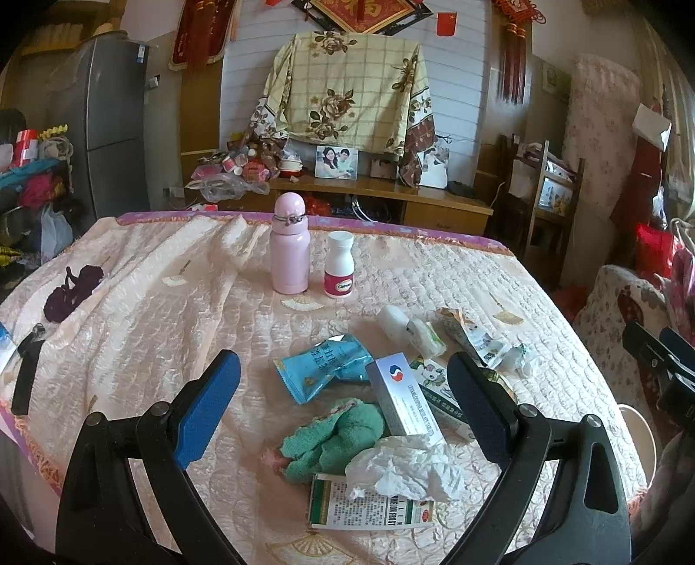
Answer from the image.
What is the position of the blue wrapper expressed in the camera frame? Axes: x right, y down, z forward. Answer in cm.
(-2.8, 10.0, 29.9)
Identify the crumpled white tissue and give its position relative to the camera as x, y, z in cm, using the axes x right, y down, z forward.
(4.8, 14.5, 17.0)
